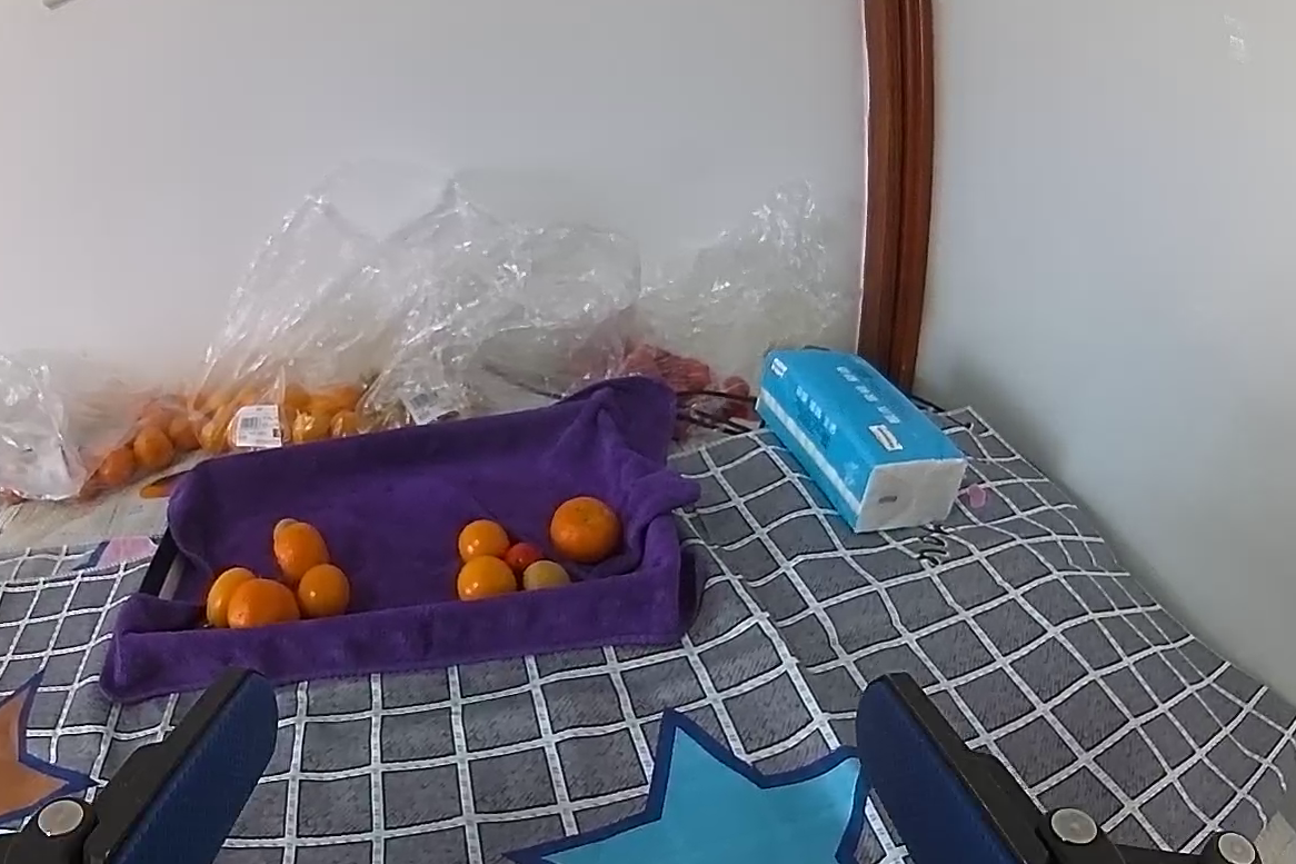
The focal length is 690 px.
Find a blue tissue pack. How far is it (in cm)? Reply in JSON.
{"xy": [885, 466], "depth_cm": 38.7}
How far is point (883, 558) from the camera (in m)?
0.391
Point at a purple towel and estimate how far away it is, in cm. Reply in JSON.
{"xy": [390, 500], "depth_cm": 48.8}
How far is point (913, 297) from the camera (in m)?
0.659
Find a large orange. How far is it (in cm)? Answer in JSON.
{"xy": [582, 530], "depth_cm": 40.6}
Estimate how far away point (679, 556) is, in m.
0.372
